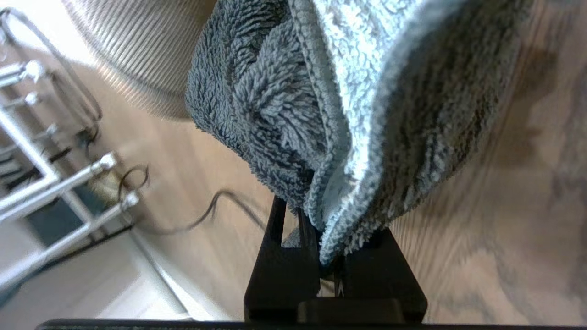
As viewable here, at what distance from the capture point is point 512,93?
15.0 cm

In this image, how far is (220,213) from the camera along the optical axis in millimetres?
543

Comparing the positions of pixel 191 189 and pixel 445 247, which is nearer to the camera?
pixel 445 247

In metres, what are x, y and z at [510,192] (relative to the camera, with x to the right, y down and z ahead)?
(0.131, 0.015, 0.178)

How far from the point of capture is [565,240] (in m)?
0.17

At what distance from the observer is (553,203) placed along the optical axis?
0.543 ft

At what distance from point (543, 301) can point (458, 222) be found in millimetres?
77

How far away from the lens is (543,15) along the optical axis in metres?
0.12

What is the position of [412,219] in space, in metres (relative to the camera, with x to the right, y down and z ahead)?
(0.098, 0.043, 0.247)

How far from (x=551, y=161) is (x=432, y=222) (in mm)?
95

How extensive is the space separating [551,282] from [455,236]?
6.1 centimetres

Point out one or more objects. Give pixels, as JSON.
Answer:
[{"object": "cloth", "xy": [321, 91]}]

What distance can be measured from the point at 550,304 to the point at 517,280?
2.3cm

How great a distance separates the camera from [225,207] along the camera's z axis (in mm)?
513

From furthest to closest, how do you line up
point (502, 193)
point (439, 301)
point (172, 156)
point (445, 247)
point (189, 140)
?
point (172, 156)
point (189, 140)
point (439, 301)
point (445, 247)
point (502, 193)

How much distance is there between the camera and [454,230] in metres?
0.22

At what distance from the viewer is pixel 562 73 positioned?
0.432 ft

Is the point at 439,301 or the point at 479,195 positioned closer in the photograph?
the point at 479,195
